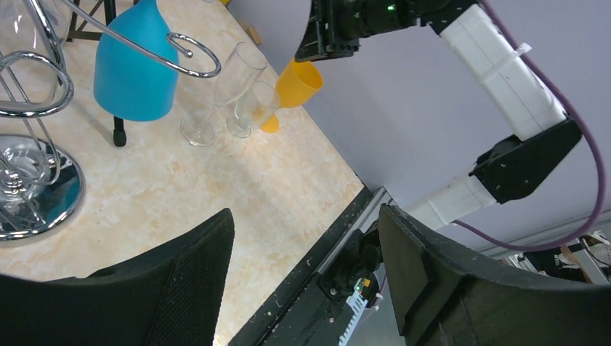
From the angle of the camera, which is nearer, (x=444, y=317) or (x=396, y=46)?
(x=444, y=317)

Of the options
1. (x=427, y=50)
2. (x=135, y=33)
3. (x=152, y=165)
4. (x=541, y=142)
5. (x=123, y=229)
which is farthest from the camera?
(x=427, y=50)

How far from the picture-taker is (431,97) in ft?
2.475

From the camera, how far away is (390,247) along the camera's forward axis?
0.133 meters

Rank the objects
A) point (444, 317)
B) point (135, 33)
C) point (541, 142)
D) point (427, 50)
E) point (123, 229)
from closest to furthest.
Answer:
point (444, 317), point (135, 33), point (541, 142), point (123, 229), point (427, 50)

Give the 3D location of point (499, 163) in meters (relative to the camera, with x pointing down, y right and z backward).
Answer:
(-0.012, 0.255, -0.406)

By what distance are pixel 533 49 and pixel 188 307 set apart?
768mm

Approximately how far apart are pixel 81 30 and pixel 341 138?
25.56 inches

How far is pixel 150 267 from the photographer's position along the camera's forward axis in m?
0.078

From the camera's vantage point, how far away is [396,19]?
431mm

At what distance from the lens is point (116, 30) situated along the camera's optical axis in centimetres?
29.1

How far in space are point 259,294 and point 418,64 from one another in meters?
0.617

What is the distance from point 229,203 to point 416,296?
0.509 m

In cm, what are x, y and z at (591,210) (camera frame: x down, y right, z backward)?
(8.3, 63.0, -67.5)

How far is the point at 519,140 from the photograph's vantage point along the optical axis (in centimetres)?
40.3

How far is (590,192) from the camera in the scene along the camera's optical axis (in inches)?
26.09

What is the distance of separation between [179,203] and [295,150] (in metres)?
0.324

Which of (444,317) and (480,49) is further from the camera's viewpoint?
(480,49)

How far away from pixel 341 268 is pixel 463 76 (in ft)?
1.659

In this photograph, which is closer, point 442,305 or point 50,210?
point 442,305

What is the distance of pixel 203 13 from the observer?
0.799 metres

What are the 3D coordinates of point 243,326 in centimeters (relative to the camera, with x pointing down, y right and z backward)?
(23.9, -9.6, -49.0)

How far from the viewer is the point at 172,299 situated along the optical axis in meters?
0.081
